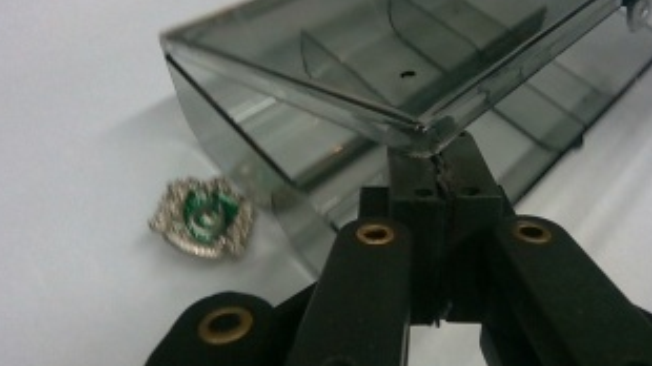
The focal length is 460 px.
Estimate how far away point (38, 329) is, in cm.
14.2
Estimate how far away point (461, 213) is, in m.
0.077
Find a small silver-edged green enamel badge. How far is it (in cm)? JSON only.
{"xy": [200, 215], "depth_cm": 16.1}
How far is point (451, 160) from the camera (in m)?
0.090
